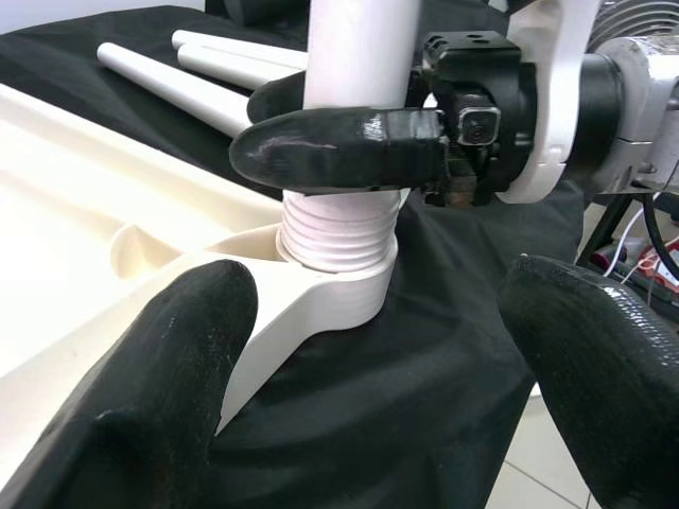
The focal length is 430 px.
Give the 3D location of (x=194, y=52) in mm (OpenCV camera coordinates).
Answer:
(-151, -200, 424)

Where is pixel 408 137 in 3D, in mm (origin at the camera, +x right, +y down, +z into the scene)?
(20, -36, 134)

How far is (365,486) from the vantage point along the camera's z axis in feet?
0.468

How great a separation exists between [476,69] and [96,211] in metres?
0.189

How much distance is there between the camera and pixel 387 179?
0.466ft

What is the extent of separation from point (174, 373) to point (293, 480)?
98 mm

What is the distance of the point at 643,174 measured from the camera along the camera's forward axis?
0.523 ft

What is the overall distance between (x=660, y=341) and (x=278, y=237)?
155 mm

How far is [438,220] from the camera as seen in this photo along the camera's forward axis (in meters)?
0.259

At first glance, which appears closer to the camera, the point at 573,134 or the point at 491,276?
the point at 573,134

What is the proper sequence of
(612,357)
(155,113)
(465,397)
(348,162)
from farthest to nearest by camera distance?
(155,113)
(465,397)
(348,162)
(612,357)

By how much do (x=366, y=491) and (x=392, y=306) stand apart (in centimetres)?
8.3

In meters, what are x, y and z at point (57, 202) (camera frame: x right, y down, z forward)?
(-0.150, -0.026, 0.220)

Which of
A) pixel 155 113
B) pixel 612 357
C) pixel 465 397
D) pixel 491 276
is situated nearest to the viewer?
pixel 612 357

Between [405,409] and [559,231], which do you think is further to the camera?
[559,231]

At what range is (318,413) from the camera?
0.160 meters

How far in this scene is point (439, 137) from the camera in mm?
137

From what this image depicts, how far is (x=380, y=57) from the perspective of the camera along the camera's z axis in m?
0.138

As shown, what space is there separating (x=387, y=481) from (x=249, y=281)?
0.094 meters

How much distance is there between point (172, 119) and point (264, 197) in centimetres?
16.4

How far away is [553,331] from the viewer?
0.079 metres

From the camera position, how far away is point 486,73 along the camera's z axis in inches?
5.45

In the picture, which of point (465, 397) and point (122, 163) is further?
point (122, 163)
